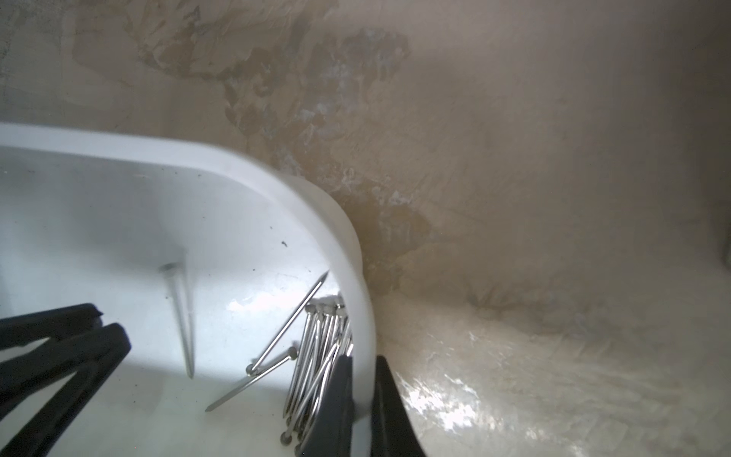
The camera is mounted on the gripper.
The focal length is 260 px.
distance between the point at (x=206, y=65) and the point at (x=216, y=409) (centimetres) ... 21.3
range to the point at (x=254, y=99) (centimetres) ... 16.9
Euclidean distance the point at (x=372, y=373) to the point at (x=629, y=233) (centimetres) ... 10.8
